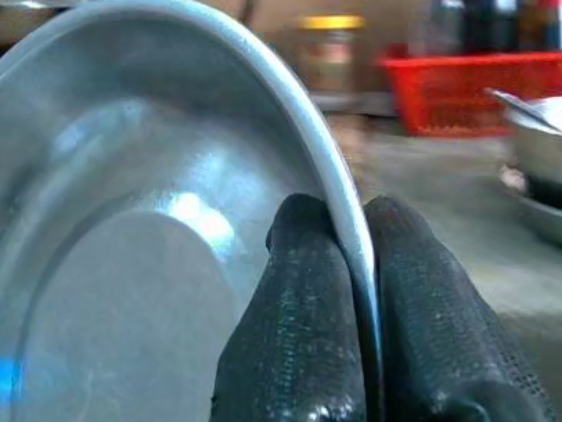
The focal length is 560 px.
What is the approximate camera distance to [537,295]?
25.6 centimetres

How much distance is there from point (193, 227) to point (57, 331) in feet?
0.176

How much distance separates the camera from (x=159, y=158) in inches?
5.80

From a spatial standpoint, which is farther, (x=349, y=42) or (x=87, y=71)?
(x=349, y=42)

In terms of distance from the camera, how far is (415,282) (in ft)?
0.226

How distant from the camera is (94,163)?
0.524 feet

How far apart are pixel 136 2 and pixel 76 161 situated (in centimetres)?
6.3

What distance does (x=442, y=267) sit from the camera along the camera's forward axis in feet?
0.231

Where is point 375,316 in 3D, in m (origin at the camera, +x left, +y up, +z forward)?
(-0.012, -0.013, 0.072)

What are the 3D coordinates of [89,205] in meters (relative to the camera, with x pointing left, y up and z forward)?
(0.054, 0.002, 0.160)

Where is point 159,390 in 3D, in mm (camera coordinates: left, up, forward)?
(27, -40, 130)

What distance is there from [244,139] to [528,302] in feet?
0.589

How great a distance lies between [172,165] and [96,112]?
30mm

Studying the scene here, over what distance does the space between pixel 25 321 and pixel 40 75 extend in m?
0.071

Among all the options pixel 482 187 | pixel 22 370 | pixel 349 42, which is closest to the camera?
pixel 22 370

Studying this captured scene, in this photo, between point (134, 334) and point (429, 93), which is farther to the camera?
point (429, 93)

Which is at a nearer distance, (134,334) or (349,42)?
(134,334)

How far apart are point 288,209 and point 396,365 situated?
30mm

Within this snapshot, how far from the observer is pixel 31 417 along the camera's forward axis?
0.157 meters

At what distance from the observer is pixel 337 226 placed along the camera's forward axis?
77 mm

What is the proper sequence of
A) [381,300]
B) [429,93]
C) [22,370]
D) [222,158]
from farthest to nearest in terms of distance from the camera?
[429,93], [22,370], [222,158], [381,300]

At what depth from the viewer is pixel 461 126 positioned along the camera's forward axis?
54.8 cm

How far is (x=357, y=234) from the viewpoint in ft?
0.248
